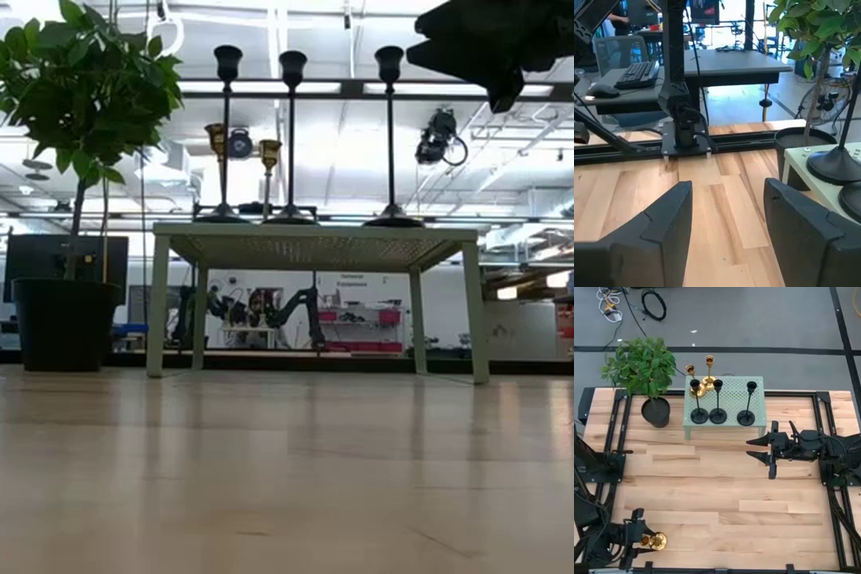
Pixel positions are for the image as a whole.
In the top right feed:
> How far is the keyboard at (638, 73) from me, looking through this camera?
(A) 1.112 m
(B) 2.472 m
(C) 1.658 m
(A) 1.112 m
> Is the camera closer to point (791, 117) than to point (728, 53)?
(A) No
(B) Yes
(A) No
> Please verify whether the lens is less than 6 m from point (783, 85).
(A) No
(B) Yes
(B) Yes
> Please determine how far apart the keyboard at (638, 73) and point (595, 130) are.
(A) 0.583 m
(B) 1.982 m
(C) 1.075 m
(A) 0.583 m
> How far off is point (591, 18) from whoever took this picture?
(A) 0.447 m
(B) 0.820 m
(A) 0.447 m
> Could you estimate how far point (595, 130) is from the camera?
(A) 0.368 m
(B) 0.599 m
(B) 0.599 m
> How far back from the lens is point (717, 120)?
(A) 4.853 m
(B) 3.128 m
(B) 3.128 m
